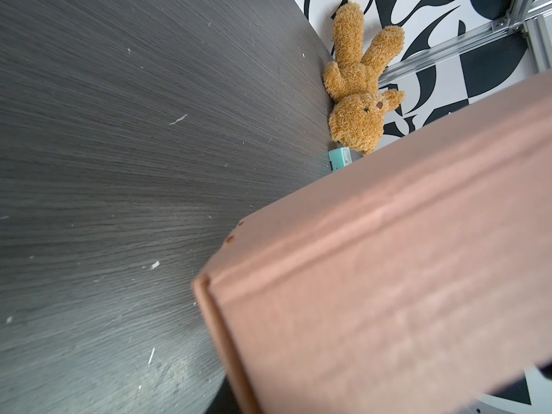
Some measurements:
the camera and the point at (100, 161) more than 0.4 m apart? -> No.
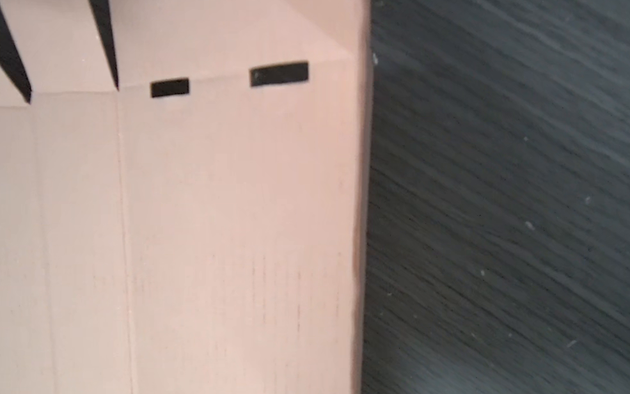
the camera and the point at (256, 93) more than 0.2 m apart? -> No.
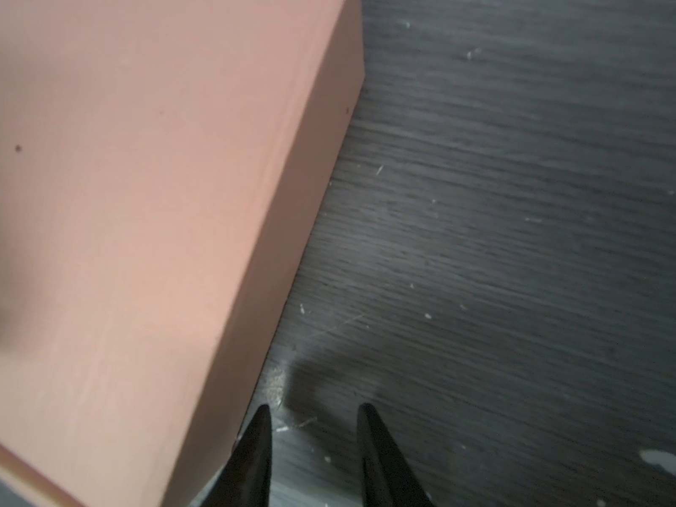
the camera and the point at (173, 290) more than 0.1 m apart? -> No.
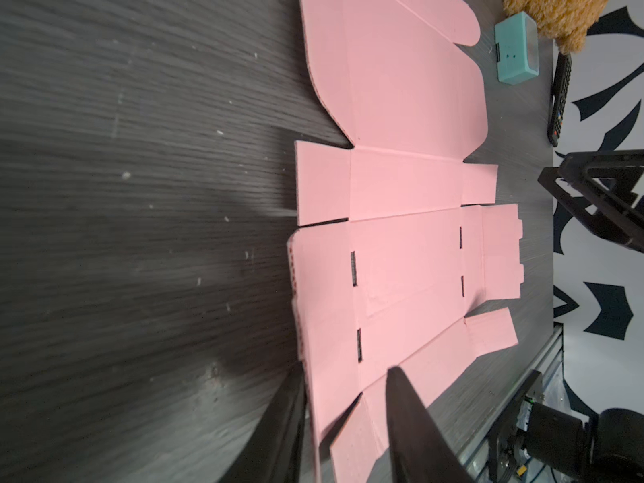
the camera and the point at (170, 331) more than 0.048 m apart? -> Yes.
